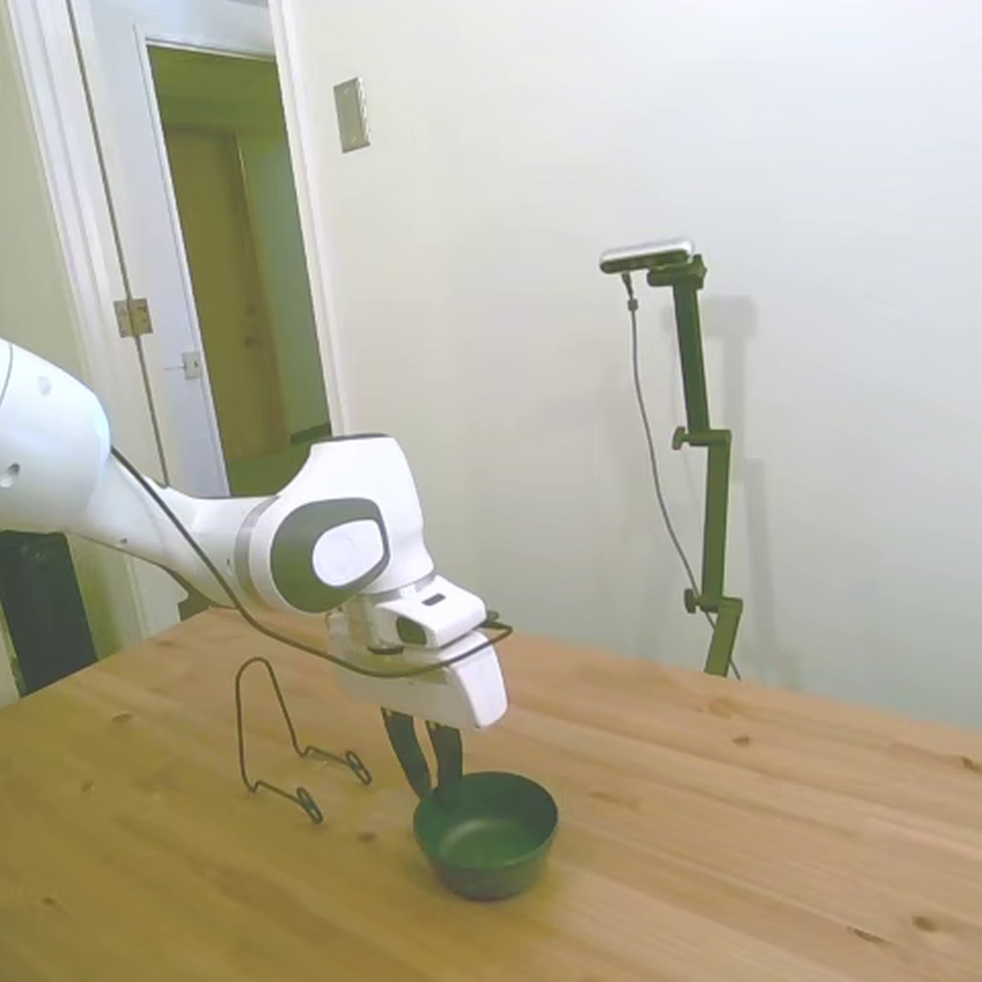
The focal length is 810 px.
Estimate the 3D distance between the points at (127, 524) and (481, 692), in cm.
30.7
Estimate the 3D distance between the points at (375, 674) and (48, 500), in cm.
36.2
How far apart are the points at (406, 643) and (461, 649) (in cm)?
5.2
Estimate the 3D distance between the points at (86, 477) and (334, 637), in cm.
34.3
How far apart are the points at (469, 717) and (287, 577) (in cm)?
19.4
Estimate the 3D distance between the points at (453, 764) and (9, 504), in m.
0.429
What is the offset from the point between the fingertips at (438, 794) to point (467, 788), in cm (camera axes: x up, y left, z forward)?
1.5, -2.4, -2.7
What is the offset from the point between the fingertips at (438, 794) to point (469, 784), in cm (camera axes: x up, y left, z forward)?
1.9, -2.6, -2.6
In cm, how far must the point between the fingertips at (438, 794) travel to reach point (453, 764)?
6.4
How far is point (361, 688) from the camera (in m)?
0.762
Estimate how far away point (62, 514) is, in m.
0.494
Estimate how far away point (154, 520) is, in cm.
63.7
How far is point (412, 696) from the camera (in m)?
0.705
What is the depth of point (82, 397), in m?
0.487
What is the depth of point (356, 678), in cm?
76.2
